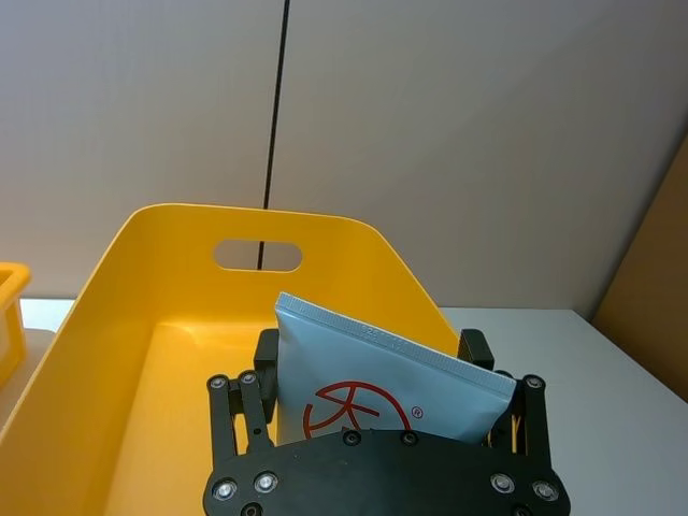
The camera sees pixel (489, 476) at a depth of 4.2 in.
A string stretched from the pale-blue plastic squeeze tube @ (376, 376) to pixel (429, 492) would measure 1.6 in.
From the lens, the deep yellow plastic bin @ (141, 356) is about 13.0 in away.
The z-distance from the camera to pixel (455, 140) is 16.3 in.
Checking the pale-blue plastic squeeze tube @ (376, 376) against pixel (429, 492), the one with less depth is pixel (429, 492).
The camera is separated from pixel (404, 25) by 14.0 in.
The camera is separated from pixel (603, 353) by 19.1 in.
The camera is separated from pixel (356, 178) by 16.2 in.
